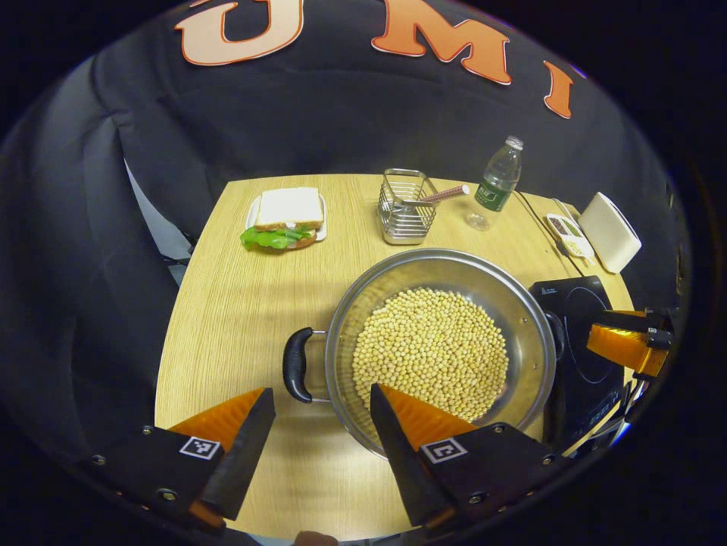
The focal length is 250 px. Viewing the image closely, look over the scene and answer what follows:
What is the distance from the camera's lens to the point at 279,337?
0.260 metres

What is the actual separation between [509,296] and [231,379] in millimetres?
356

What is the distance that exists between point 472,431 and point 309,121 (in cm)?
56.2

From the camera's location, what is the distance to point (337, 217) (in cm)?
40.2

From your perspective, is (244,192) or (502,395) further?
(244,192)

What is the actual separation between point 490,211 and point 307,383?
1.386 ft

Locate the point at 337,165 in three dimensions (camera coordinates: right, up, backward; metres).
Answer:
(-0.052, 0.284, -0.507)

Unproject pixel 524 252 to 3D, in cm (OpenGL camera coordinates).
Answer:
(33.2, 4.8, -41.0)

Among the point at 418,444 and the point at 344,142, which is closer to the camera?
the point at 418,444

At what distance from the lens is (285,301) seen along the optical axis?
0.954 ft

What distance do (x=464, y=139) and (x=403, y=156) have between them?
159 mm

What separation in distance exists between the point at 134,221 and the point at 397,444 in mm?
631

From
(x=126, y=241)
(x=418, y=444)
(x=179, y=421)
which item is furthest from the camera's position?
(x=126, y=241)

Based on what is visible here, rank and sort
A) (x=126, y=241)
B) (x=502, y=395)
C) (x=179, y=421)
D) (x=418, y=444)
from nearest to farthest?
1. (x=418, y=444)
2. (x=179, y=421)
3. (x=502, y=395)
4. (x=126, y=241)

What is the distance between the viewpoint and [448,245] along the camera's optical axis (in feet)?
1.289

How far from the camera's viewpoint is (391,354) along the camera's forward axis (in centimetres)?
26.1

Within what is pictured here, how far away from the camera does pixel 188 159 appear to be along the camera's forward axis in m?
0.400

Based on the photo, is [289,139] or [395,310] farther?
[289,139]

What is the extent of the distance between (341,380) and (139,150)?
2.097 feet

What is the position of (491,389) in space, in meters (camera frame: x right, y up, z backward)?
(0.165, -0.157, -0.233)

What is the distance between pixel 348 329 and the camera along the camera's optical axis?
248 millimetres

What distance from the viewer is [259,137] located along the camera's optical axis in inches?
16.33

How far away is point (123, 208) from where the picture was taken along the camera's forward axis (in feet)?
1.012
